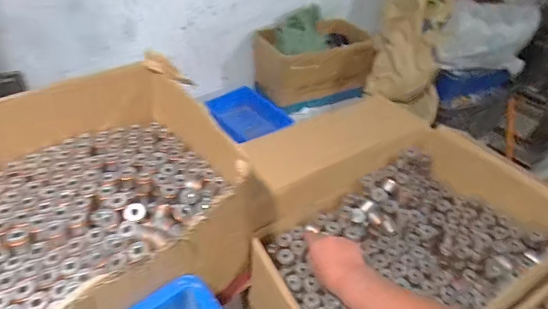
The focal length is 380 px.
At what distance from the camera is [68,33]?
94.0 centimetres

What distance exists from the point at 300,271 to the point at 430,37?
1.162m

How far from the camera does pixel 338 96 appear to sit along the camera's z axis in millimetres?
1256

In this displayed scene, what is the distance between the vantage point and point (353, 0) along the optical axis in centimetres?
144.1

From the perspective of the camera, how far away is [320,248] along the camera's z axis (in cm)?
59.0

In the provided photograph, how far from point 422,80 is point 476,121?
411mm

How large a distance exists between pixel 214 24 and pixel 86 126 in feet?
2.401

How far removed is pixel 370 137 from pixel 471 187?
281 millimetres

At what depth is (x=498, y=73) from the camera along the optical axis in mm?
1669

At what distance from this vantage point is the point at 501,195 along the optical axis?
2.406ft

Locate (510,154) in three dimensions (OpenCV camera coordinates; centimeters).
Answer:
(124.6, -0.1, 201.4)

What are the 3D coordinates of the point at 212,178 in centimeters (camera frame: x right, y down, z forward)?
(-8.7, 3.4, 53.8)

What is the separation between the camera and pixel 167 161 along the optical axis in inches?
21.90

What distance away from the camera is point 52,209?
1.508ft

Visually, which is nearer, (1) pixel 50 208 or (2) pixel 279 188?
(1) pixel 50 208

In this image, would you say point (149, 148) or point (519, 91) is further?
point (519, 91)

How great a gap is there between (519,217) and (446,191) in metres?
0.136

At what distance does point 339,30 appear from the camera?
50.00 inches

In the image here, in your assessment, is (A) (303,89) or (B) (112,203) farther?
(A) (303,89)

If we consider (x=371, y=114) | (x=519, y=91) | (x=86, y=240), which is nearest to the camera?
(x=86, y=240)

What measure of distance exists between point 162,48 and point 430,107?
1.057m

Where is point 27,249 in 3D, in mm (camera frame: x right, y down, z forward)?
(-285, 110, 442)

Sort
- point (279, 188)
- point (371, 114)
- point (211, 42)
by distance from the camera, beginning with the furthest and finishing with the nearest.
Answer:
point (211, 42)
point (279, 188)
point (371, 114)
